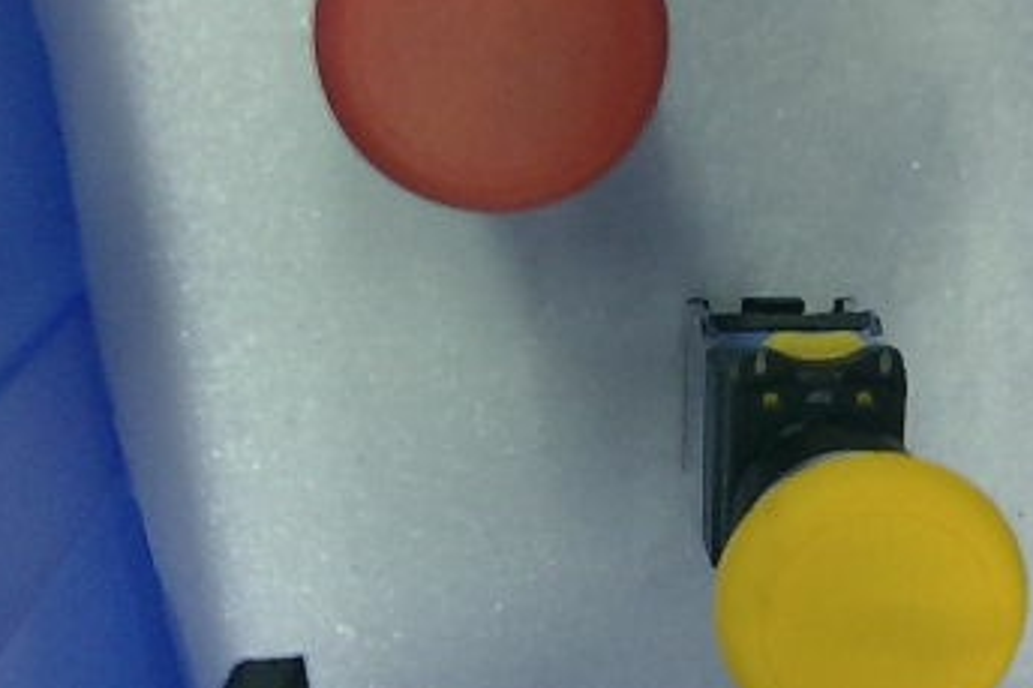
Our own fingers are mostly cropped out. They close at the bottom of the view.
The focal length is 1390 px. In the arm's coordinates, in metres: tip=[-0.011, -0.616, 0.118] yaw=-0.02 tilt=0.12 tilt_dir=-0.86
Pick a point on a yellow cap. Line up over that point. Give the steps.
Yellow cap: at (872, 593)
Spot straight below the gripper: (715, 645)
Gap right in the image ≈ 0.019 m
Gap up in the image ≈ 0.007 m
Image right, in the arm's axes = (cos(yaw), sin(yaw)) = (cos(-0.02), sin(-0.02)) = (1.000, -0.020)
Image up, in the arm's axes = (-sin(yaw), cos(yaw)) = (0.020, 1.000)
Move = gap right × image right + gap up × image up = 0.019 × (1.000, -0.020) + 0.007 × (0.020, 1.000) = (0.019, 0.007) m
Goal = tip + move = (-0.011, -0.616) + (0.019, 0.007) = (0.008, -0.609) m
Distance to move = √(0.019² + 0.007²) = 0.02025 m
Lined up to begin with (within 0.02 m)? 0.02025 ≥ 0.02, so no
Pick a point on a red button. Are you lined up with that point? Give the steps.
Red button: at (493, 22)
Spot straight below the gripper: (715, 645)
Gap right in the image ≈ -0.024 m
Gap up in the image ≈ 0.077 m
Image right, in the arm's axes = (cos(yaw), sin(yaw)) = (cos(-0.02), sin(-0.02)) = (1.000, -0.020)
Image up, in the arm's axes = (-sin(yaw), cos(yaw)) = (0.020, 1.000)
Move = gap right × image right + gap up × image up = -0.024 × (1.000, -0.020) + 0.077 × (0.020, 1.000) = (-0.022, 0.077) m
Goal = tip + move = (-0.011, -0.616) + (-0.022, 0.077) = (-0.033, -0.539) m
Distance to move = √((-0.022)² + 0.077²) = 0.080 m
Lined up (within 0.02 m)? 0.080 ≥ 0.02, so no
